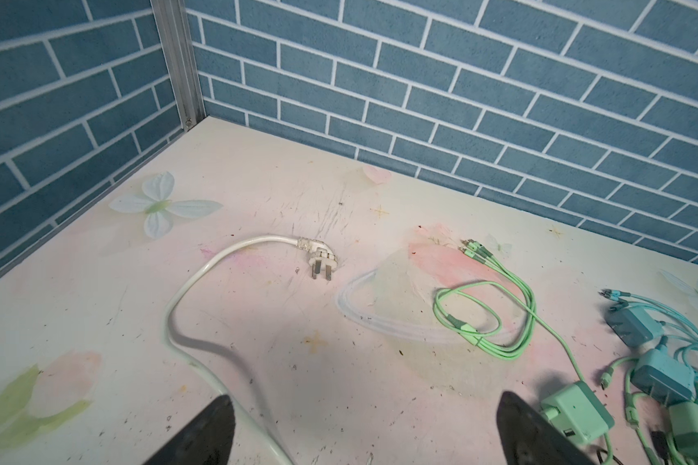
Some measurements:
Operator: Estimate the left/right move needed to align the gripper with the three-pin plug at 321,262. Round it.
Robot: 2 in left
Operator: What's the lateral misalignment of the green charger at 577,416 relative to the jaws? Round it.
Robot: 8 in right
Operator: Up-down offset from the TCP line to the green charger at 577,416, per the wrist camera? Round it.
Robot: 6 in down
